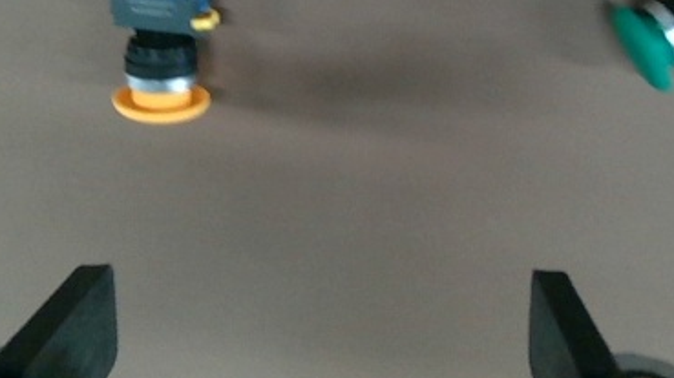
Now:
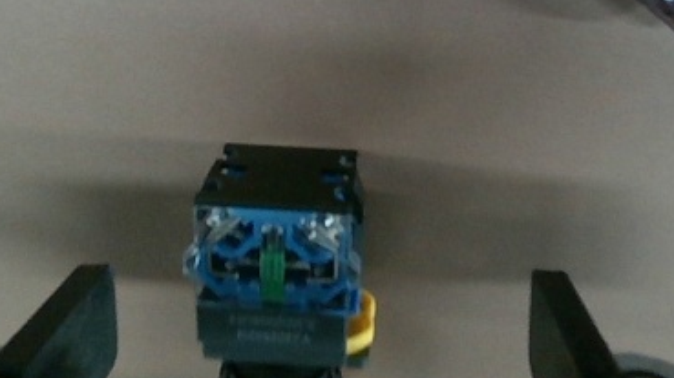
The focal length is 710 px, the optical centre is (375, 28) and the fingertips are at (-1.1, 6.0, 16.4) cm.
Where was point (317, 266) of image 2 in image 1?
out of view
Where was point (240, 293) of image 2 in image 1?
out of view
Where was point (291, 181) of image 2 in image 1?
out of view
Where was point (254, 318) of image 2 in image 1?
[141, 0]
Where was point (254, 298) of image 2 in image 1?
out of view
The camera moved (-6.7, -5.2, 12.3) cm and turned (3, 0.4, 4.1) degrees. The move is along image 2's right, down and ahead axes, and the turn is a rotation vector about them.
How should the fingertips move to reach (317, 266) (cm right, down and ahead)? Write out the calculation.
Same point in image 1: out of view, so can't triangulate
Estimated depth ~ 14.8 cm
Right of the camera = (x - centre x) * depth / focal length = (317 - 375) * 14.8 / 710 = -1.2 cm
Down from the camera = (y - centre y) * depth / focal length = (266 - 28) * 14.8 / 710 = 5.0 cm
Offset = (right, down, depth) - fingertips = (-1.2, 5.0, 14.8) - (-1.1, 6.0, 16.4) = (-0.1, -1.0, -1.6) cm
Between the fingers? maybe
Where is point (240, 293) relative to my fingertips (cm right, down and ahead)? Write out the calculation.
Same point in image 1: out of view, so can't triangulate
Estimated depth ~ 15.0 cm
Right of the camera = (x - centre x) * depth / focal length = (240 - 375) * 15.0 / 710 = -2.9 cm
Down from the camera = (y - centre y) * depth / focal length = (293 - 28) * 15.0 / 710 = 5.6 cm
Offset = (right, down, depth) - fingertips = (-2.9, 5.6, 15.0) - (-1.1, 6.0, 16.4) = (-1.8, -0.4, -1.4) cm
Between the fingers? yes
